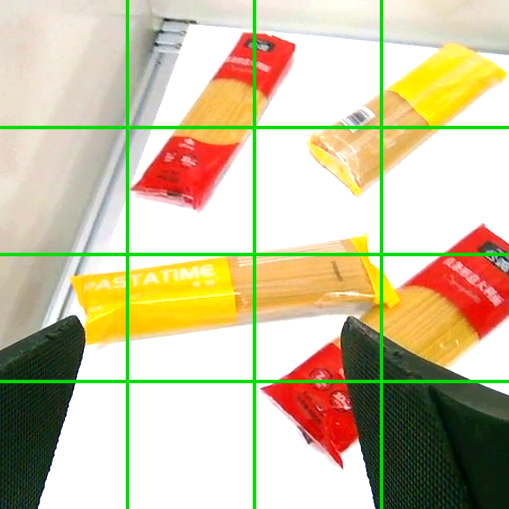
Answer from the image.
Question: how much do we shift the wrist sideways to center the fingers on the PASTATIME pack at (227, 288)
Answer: Right by 0.5 cm

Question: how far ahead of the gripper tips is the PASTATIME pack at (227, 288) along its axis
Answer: About 17.7 cm

